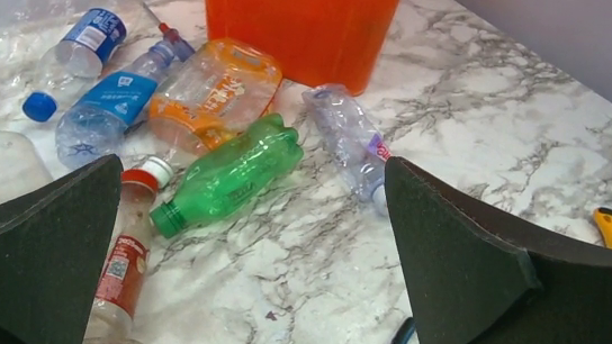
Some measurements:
Because of the green cap near (168,218), which side of the frame is the safe lane, right or left? Format: JSON
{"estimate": "right"}
Is a small cleared corner of the counter enough for the green cap near (168,218) if it's enough for the blue-capped bottle near (70,66)? Format: JSON
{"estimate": "yes"}
Which way would a fan aimed from the blue-capped bottle near (70,66) at the green cap near (168,218) push the air, right or left as seen by the camera? Format: JSON
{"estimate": "right"}
If the ratio of the length of the green cap near (168,218) to the length of the blue-capped bottle near (70,66) were reported as greater than 1, would that be an error? Format: JSON
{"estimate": "yes"}
Suppose the image is rotated so its right edge becomes the top edge. Would the green bottle near (219,183) be below or above the blue-capped bottle near (70,66)? Format: JSON
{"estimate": "above"}
